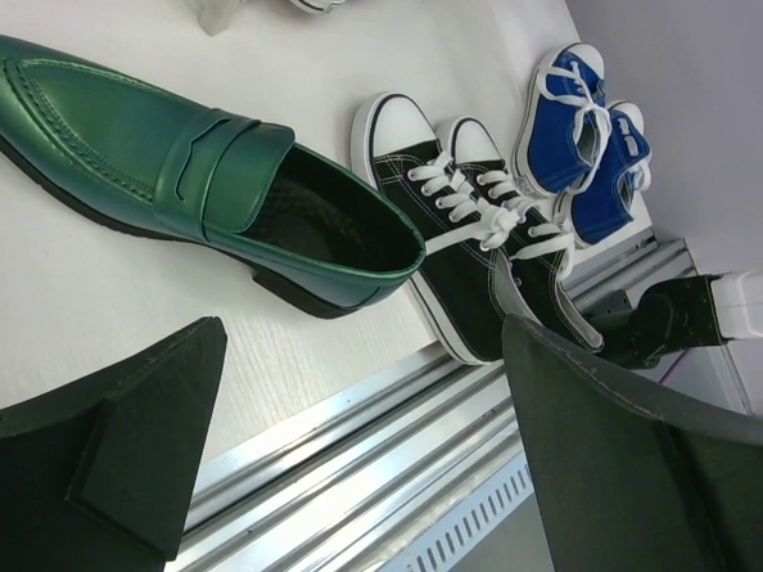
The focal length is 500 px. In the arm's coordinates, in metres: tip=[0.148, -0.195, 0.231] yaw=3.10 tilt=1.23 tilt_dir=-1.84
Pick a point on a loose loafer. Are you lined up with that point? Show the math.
Loose loafer: at (185, 174)
Where the gripper would land if lowered straight down: (184, 376)
Error right in the picture ≈ -0.028 m
Error up in the picture ≈ 0.106 m
Picture right, in the arm's axes = (cos(yaw), sin(yaw)) = (cos(3.10), sin(3.10)) = (-0.999, 0.042)
Picture up, in the arm's axes = (-sin(yaw), cos(yaw)) = (-0.042, -0.999)
Move = error right * picture right + error up * picture up = -0.028 * (-0.999, 0.042) + 0.106 * (-0.042, -0.999) = (0.024, -0.107) m
Goal = tip + move = (0.148, -0.195) + (0.024, -0.107) = (0.172, -0.302) m
Distance to move = sqrt(0.024^2 + (-0.107)^2) = 0.110 m
Lined up (within 0.02 m)? 0.110 >= 0.02, so no
